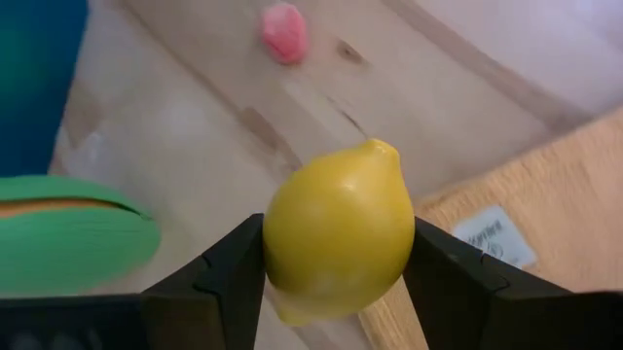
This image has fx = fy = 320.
| required jaw opening for the yellow toy lemon | 43 mm. |
| 3D dist the yellow toy lemon located at x=341, y=222 to the paper tag located at x=488, y=231 | 99 mm. |
| the yellow toy lemon depth from viewpoint | 81 mm. |
| camera-to-paper tag distance | 145 mm. |
